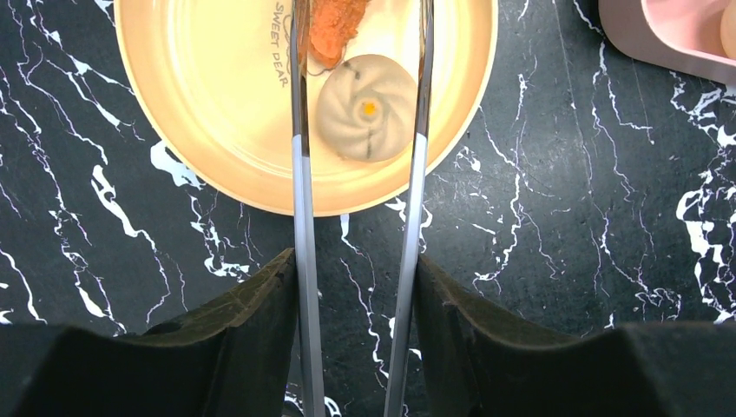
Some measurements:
Input: Holding the camera still, in which sideways direction must the pink tray at (667, 45) be moved to be centred in the image?
Output: left
Input: Answer right or left: where is the pink tray at (667, 45) relative to the yellow plate at (203, 48) in the photo?
Output: right
